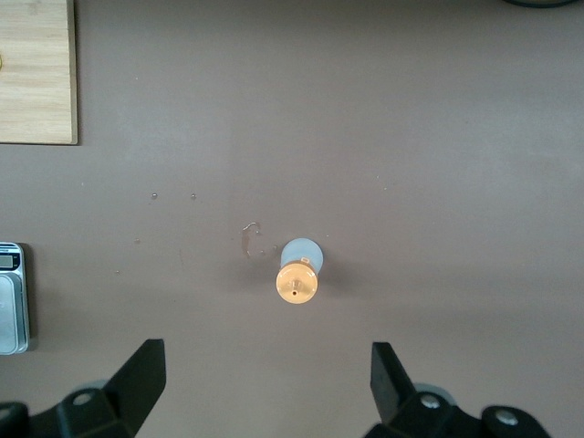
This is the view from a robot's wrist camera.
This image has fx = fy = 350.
- Is the gripper more to the left than the sauce bottle at pixel (x=298, y=273) is? Return JSON.
- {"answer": true}
- Along the gripper's forward direction, how far do the fingertips have left to the sauce bottle at pixel (x=298, y=273) (mm)? Return JSON.
- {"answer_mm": 281}
